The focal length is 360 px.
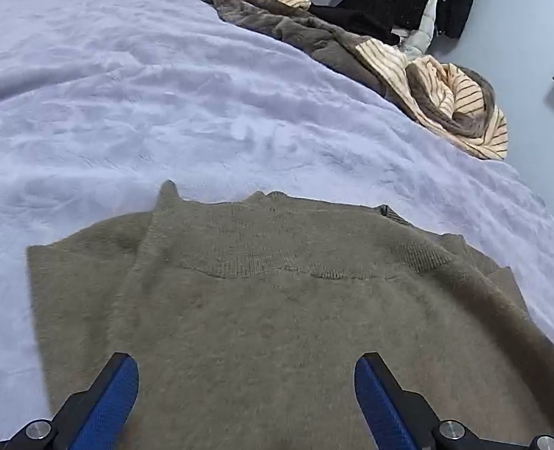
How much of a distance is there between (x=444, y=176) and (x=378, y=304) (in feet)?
1.042

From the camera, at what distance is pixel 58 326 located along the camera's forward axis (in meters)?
0.166

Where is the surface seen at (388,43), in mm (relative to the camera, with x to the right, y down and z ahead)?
(337, -543, 930)

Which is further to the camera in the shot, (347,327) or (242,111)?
(242,111)

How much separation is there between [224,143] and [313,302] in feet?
0.625

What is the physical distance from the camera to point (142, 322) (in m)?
0.189

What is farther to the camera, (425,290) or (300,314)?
(425,290)

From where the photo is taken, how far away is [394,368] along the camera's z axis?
0.719ft

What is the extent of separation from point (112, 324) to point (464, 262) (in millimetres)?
300

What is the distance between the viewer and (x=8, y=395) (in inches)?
5.18

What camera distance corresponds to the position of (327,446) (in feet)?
0.559

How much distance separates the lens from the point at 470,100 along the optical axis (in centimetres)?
67.9

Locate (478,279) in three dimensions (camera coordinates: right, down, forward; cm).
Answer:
(18.8, 4.5, 29.2)

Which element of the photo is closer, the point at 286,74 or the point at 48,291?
the point at 48,291

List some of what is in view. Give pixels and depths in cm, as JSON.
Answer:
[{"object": "olive knit sweater", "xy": [273, 331], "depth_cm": 21.7}, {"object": "lavender bedspread", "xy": [11, 99], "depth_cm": 29.2}]

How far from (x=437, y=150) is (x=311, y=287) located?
0.405m

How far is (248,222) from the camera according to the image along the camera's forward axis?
28.3 centimetres

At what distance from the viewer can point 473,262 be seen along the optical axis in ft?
1.226
